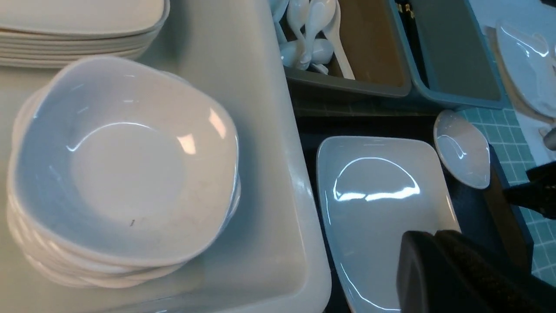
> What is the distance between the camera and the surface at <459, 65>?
68.4 centimetres.
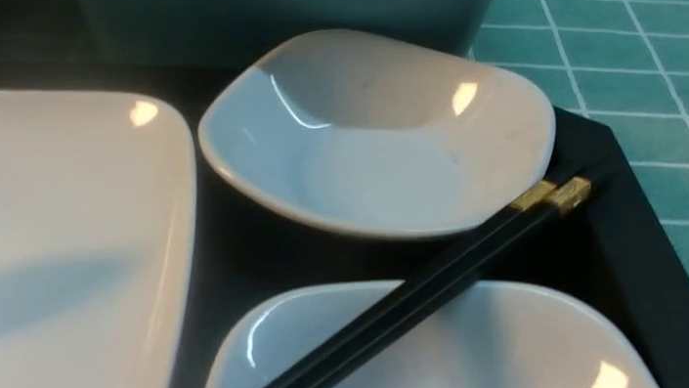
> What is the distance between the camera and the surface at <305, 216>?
29.2 centimetres.
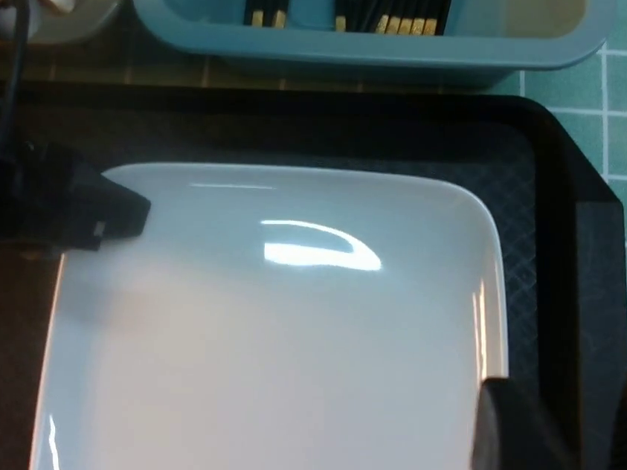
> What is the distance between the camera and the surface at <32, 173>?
30.2 centimetres.
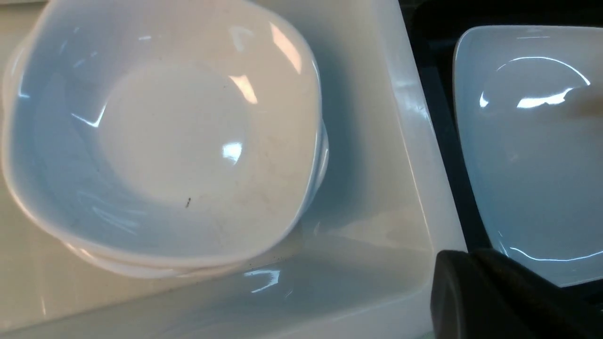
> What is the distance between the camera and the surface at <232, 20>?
19.8 centimetres.
